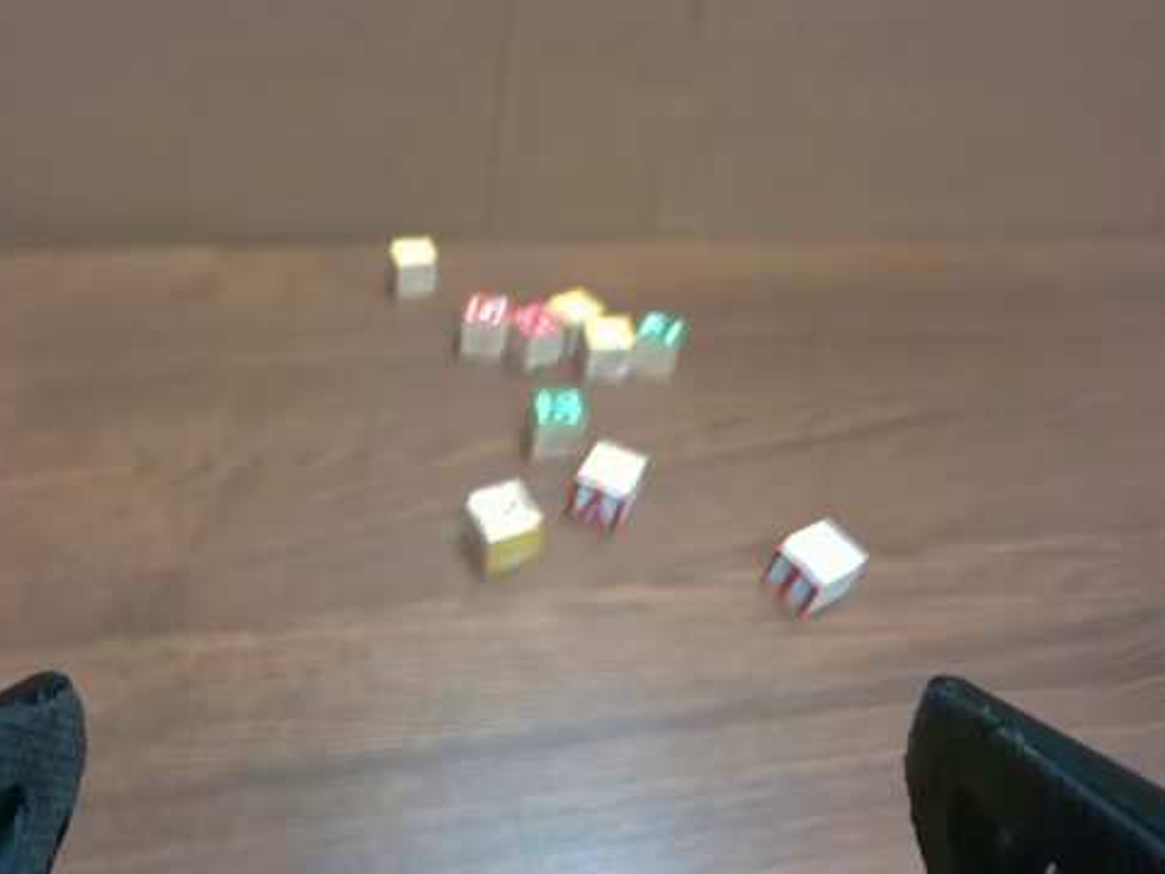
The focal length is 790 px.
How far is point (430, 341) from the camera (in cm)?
56.0
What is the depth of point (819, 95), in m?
0.646
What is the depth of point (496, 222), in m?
0.671
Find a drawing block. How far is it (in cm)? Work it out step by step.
Location: (816, 559)
Opposite edges: (779, 602), (846, 535)
Apparent size = √((846 - 779)² + (602 - 535)²) = 95 px
Physical size ≈ 4.9 cm
Depth = focal length × physical size / apparent size = 790 × 4.9 / 95 = 40.7 cm
